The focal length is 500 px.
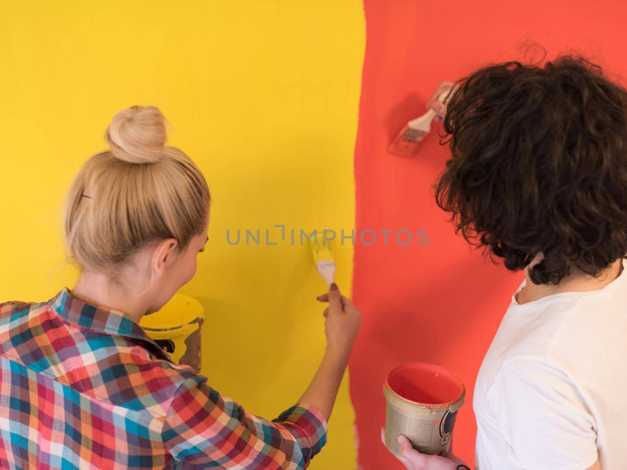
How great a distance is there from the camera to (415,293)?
46.6 inches

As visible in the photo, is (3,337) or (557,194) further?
(3,337)

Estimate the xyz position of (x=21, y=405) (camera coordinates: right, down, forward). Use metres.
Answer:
(-0.40, 0.24, 0.70)

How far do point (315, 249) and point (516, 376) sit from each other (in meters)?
0.56

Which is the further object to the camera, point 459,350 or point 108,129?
point 459,350

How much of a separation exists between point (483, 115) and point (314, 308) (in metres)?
0.67

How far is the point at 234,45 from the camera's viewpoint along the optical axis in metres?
0.99

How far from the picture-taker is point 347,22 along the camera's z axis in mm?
1024

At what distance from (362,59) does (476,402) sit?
0.71 meters

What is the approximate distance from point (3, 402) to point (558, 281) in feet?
2.57

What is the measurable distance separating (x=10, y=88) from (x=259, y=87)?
0.47 m

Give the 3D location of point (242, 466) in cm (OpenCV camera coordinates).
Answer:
(-10, 33, 71)

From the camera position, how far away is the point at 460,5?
1.04 m

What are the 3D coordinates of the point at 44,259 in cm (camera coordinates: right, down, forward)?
(-55, 5, 103)

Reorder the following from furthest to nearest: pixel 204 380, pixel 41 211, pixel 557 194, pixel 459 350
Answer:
1. pixel 459 350
2. pixel 41 211
3. pixel 204 380
4. pixel 557 194

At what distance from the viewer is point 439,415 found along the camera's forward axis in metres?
0.84

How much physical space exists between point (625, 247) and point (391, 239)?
57 centimetres

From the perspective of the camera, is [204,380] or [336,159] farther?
[336,159]

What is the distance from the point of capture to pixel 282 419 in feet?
2.70

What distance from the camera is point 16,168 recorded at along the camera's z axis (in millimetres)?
981

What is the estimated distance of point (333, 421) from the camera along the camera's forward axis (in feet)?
4.10

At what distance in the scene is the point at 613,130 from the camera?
1.89 ft

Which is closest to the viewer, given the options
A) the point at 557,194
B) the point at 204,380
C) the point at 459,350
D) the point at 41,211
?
the point at 557,194
